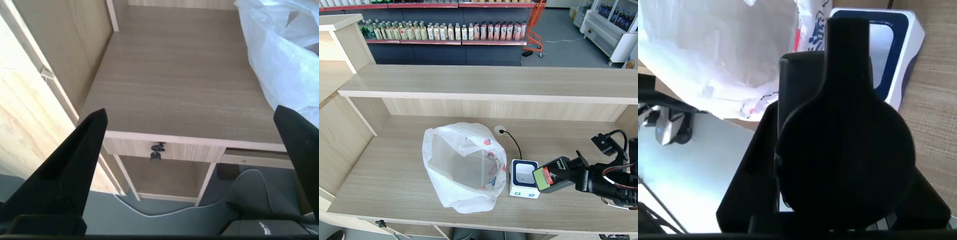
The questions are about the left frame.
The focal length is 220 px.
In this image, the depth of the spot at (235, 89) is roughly 0.502 metres.
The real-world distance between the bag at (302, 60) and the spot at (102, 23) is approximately 0.469 metres.
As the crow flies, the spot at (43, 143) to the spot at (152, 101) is 0.365 metres.
